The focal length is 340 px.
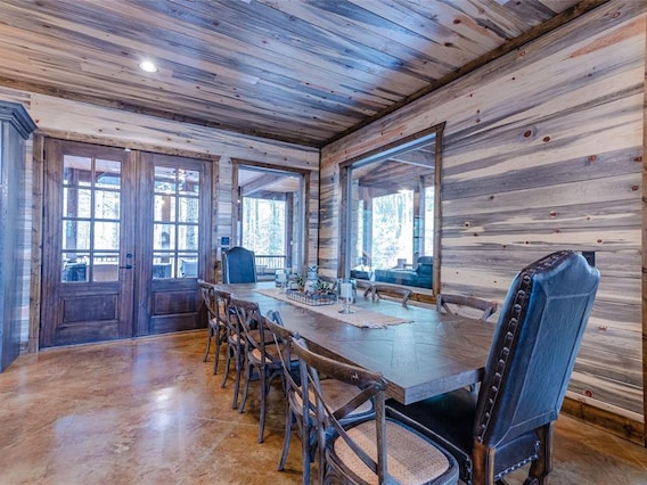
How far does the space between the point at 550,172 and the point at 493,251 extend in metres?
0.76

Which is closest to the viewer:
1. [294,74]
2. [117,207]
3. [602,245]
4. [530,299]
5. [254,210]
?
[530,299]

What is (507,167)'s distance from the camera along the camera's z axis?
9.53 feet

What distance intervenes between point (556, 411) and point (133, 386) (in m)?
2.98

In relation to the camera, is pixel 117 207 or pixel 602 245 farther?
pixel 117 207

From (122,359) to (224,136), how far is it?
122 inches

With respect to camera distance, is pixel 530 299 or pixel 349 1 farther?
pixel 349 1

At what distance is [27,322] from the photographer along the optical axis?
3711mm

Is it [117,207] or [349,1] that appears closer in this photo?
[349,1]

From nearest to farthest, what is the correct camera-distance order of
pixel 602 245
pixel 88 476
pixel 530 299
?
pixel 530 299 → pixel 88 476 → pixel 602 245

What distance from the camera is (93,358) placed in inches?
140

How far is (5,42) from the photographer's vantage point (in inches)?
115

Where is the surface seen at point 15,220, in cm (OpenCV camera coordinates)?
(-310, -22, 342)

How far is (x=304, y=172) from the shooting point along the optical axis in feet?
18.3

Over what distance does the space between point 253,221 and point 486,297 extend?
661cm

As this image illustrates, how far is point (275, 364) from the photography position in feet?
7.16

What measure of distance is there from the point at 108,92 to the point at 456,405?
4.51 metres

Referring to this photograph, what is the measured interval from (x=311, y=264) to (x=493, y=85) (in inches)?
138

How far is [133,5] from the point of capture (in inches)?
96.7

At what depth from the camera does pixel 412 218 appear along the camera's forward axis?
4.48m

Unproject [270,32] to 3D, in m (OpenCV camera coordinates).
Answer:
(-0.43, -1.70, 2.77)

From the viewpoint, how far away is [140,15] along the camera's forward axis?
8.43 ft

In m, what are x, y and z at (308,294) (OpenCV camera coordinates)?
(-0.12, 0.41, 2.73)
